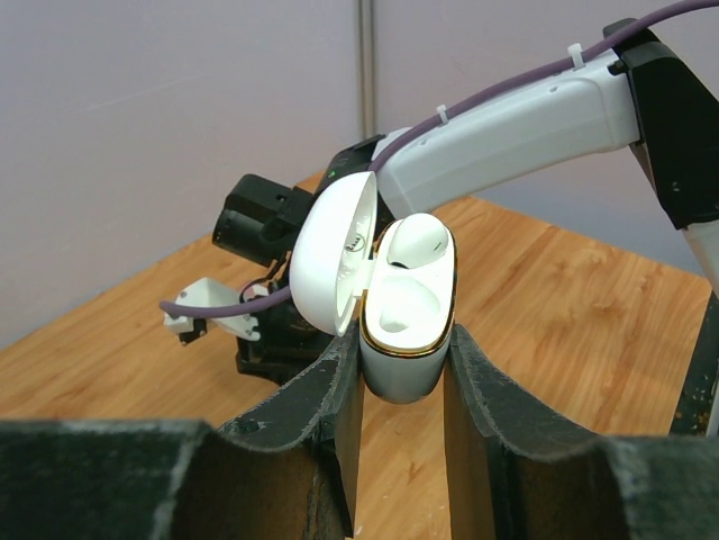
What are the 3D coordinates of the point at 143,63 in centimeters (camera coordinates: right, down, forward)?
(-27.1, -26.0, 64.3)

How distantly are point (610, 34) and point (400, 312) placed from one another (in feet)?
1.03

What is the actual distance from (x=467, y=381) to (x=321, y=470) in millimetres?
39

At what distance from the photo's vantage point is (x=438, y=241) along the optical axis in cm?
13.0

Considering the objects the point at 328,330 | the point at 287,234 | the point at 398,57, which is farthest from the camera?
the point at 398,57

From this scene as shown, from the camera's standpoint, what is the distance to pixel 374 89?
0.97 m

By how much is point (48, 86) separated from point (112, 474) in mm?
670

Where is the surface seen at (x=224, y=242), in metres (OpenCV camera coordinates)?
(-0.112, -0.023, 0.422)

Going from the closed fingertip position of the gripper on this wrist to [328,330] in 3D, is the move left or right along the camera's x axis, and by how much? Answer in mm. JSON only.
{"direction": "left", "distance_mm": 21}

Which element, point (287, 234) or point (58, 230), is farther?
point (58, 230)

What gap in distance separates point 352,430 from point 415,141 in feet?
0.91

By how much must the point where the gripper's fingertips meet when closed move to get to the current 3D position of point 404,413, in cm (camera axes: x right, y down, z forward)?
(3.6, 13.9, 38.2)

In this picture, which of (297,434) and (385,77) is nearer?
(297,434)

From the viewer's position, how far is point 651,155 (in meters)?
0.29

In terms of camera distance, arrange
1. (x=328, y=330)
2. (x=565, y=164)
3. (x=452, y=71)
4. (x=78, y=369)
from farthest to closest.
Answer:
(x=452, y=71)
(x=565, y=164)
(x=78, y=369)
(x=328, y=330)

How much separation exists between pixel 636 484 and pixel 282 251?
15.57 inches

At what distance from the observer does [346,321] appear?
0.379 ft

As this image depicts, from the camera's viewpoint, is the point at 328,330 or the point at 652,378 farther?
the point at 652,378

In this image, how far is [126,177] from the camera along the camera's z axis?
683 millimetres

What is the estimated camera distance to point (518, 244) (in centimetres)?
76.3

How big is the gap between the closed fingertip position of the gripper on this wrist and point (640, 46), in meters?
0.26

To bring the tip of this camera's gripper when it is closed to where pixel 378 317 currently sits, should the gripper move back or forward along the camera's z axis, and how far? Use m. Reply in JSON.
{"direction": "back", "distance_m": 0.033}

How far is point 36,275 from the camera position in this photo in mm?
641

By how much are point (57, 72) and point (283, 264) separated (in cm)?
36.0

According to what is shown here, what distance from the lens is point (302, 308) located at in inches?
4.30

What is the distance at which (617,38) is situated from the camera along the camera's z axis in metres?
0.30

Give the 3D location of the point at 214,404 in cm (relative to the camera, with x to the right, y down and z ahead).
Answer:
(-16.0, 14.9, 55.5)
